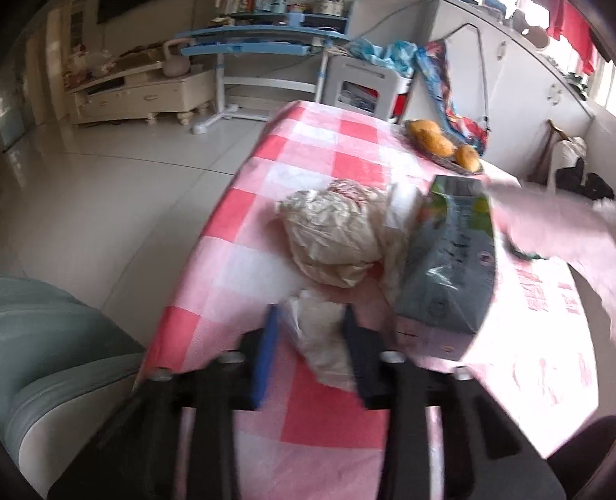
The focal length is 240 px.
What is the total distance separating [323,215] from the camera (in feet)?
0.479

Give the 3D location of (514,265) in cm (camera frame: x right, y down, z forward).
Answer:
(22.3, 1.6, 19.1)

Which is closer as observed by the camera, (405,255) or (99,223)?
(405,255)

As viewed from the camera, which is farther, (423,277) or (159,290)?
(159,290)

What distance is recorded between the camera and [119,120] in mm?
1209

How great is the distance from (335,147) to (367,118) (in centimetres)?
14.7

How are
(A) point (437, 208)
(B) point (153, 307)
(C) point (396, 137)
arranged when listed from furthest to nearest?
(B) point (153, 307), (C) point (396, 137), (A) point (437, 208)

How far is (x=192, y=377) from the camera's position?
0.231ft

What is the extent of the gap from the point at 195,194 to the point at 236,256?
31.09 inches

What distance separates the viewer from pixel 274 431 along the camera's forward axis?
0.086 metres

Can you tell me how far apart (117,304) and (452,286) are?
2.380 feet

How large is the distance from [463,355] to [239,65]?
5.320 feet

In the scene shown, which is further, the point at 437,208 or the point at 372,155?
the point at 372,155

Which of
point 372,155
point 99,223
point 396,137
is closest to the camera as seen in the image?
point 372,155

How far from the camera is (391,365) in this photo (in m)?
0.072

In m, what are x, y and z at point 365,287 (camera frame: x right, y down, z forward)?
(0.036, 0.023, 0.146)

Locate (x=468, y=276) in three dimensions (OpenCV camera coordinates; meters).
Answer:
(0.076, 0.012, 0.097)

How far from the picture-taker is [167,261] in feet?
2.021

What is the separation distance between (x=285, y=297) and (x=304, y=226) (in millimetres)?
44

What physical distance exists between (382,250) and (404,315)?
49 mm

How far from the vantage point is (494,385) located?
109 millimetres

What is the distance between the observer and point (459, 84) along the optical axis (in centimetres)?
79.9

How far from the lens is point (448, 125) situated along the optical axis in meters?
0.940
